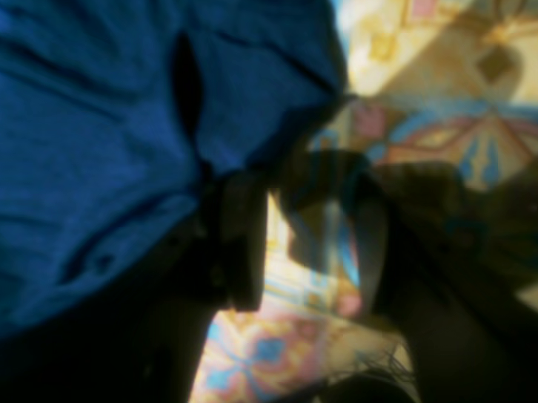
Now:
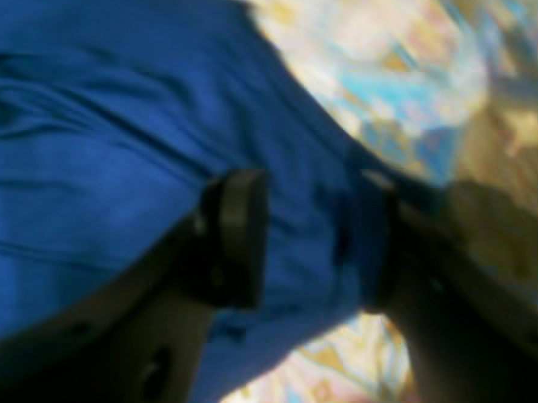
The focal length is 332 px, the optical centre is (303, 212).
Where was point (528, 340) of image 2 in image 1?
on the gripper
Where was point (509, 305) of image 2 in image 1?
on the gripper
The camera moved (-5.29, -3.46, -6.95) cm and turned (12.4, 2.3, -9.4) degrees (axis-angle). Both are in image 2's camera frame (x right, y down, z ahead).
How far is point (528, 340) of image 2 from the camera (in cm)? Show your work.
In image 1: it moves with the camera, so can't triangulate
Depth by eye: about 5.3 cm
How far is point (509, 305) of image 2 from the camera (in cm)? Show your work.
In image 1: it moves with the camera, so can't triangulate
Depth by eye: about 6.1 cm
